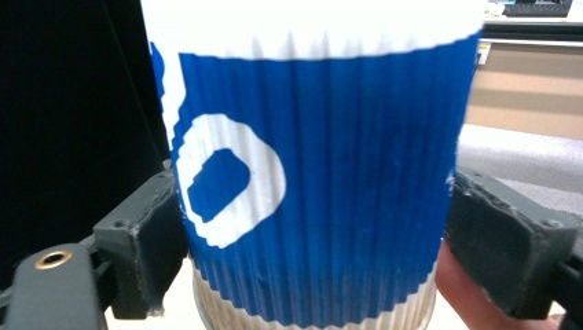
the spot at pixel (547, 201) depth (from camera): 53 inches
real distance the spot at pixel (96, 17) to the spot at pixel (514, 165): 78 inches
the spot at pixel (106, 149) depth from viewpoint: 41 inches
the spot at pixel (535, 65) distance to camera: 44 inches
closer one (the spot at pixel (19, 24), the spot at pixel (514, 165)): the spot at pixel (19, 24)
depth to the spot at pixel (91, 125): 39 inches
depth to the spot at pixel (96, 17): 38 inches
